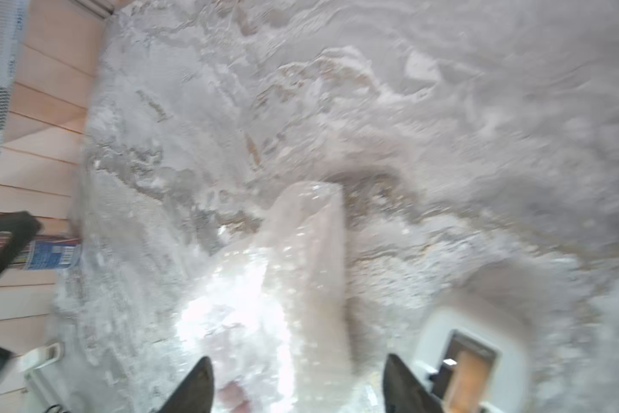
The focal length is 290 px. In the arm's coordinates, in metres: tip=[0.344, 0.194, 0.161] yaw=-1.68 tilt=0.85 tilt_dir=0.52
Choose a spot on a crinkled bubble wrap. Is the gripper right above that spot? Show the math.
Crinkled bubble wrap: pixel (262, 313)
Going straight down, the gripper lands at: (412, 313)
Gap right in the image: about -0.064 m
Gap up in the image: about 0.007 m
Image right, in the arm's axes = (cos(yaw), sin(yaw)) = (cos(-1.68), sin(-1.68)) = (-0.109, -0.994)
Image up, in the arm's axes = (-sin(yaw), cos(yaw)) = (0.994, -0.109)
Move = gap right * image right + gap up * image up = -0.064 * (-0.109, -0.994) + 0.007 * (0.994, -0.109) = (0.014, 0.063) m
New position = tip + move = (0.344, 0.194) + (0.014, 0.063) = (0.358, 0.257) m
Distance to move = sqrt(0.014^2 + 0.063^2) = 0.065 m
Lined up (within 0.02 m)? 0.065 >= 0.02, so no
